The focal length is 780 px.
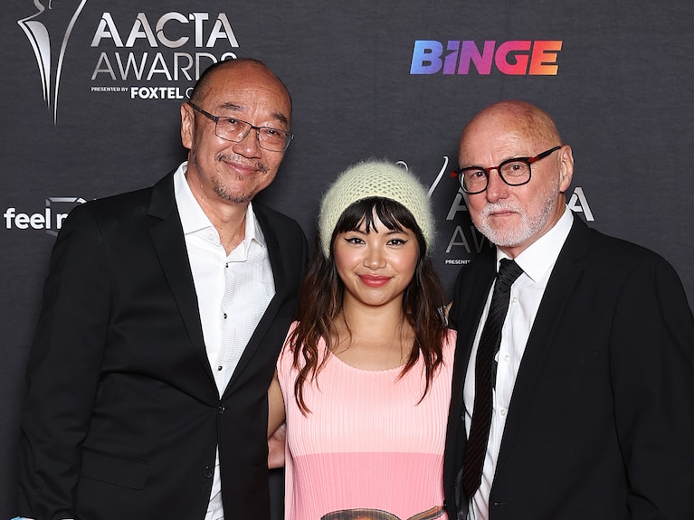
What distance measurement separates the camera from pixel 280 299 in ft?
6.71

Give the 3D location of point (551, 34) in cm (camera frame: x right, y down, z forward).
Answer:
(68, -75, 260)

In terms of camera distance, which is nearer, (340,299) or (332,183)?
(340,299)

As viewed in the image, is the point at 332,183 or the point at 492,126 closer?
the point at 492,126

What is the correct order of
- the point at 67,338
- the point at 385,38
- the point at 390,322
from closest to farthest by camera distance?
1. the point at 67,338
2. the point at 390,322
3. the point at 385,38

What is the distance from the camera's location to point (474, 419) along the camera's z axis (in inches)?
71.9

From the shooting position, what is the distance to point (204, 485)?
6.27 ft

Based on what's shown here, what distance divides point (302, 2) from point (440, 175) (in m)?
0.74

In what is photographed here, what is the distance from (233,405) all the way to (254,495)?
287 millimetres

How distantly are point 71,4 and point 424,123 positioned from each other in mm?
1248

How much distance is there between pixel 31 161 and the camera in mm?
2631

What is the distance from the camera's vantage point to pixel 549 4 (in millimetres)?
2595

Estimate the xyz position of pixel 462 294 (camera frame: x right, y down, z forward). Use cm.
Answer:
(32, 10, 217)

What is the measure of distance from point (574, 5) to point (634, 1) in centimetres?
20

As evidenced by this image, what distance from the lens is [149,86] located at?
263cm

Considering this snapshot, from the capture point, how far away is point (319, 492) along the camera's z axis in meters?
1.88

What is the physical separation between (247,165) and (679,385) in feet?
3.67

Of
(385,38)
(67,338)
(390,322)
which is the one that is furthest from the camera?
(385,38)

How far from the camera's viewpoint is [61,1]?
261cm

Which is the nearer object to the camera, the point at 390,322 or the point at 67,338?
the point at 67,338

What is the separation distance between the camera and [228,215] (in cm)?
199

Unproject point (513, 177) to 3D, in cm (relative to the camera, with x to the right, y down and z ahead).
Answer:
(39, -19, 182)

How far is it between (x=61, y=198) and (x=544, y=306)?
1.71 m
